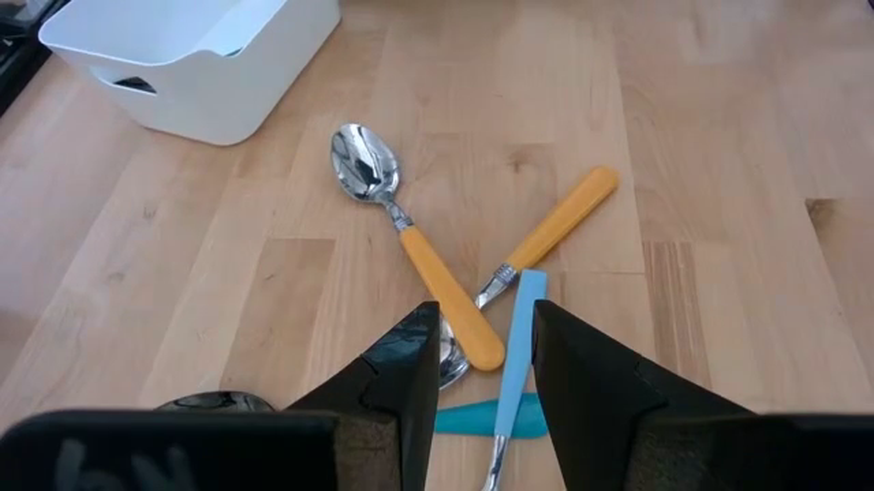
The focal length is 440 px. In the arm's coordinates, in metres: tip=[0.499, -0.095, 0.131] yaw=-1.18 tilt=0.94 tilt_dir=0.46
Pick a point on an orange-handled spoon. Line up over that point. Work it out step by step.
Orange-handled spoon: pixel (411, 246)
Going straight down, the gripper lands at: (487, 430)
Error right in the image ≈ -0.038 m
Error up in the image ≈ 0.101 m
Image right, in the arm's axes = (cos(yaw), sin(yaw)) = (cos(-1.18), sin(-1.18)) = (0.381, -0.925)
Image up, in the arm's axes = (-sin(yaw), cos(yaw)) = (0.925, 0.381)
Move = error right · image right + error up · image up = -0.038 · (0.381, -0.925) + 0.101 · (0.925, 0.381) = (0.079, 0.074) m
New position = tip + move = (0.499, -0.095) + (0.079, 0.074) = (0.578, -0.021) m
Length of the move = √(0.079² + 0.074²) = 0.108 m
Lined up already (within 0.02 m)? 0.108 ≥ 0.02, so no
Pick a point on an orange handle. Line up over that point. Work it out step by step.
Orange handle: pixel (560, 225)
Going straight down, the gripper lands at: (487, 430)
Error right in the image ≈ 0.049 m
Error up in the image ≈ 0.111 m
Image right, in the arm's axes = (cos(yaw), sin(yaw)) = (cos(-1.18), sin(-1.18)) = (0.381, -0.925)
Image up, in the arm's axes = (-sin(yaw), cos(yaw)) = (0.925, 0.381)
Move = error right · image right + error up · image up = 0.049 · (0.381, -0.925) + 0.111 · (0.925, 0.381) = (0.121, -0.003) m
New position = tip + move = (0.499, -0.095) + (0.121, -0.003) = (0.620, -0.098) m
Length of the move = √(0.121² + (-0.003)²) = 0.121 m
Lined up already (within 0.02 m)? 0.121 ≥ 0.02, so no
